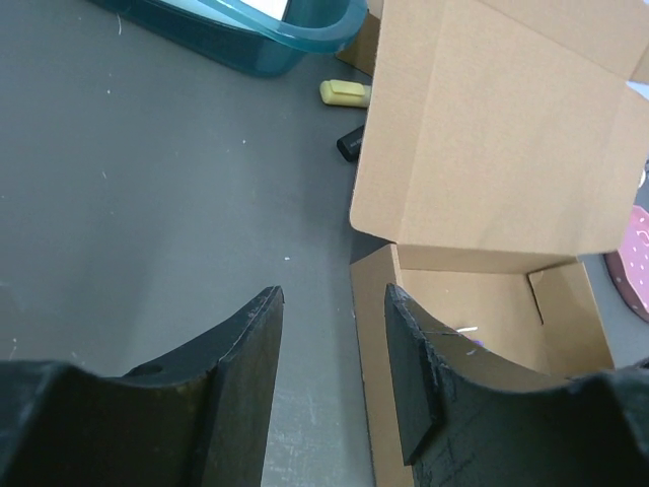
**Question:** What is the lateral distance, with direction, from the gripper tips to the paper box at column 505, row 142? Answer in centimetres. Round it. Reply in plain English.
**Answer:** The left/right displacement of the paper box at column 505, row 142 relative to the tool tip is 15 centimetres to the right.

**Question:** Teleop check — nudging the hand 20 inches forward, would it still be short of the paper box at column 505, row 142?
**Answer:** nope

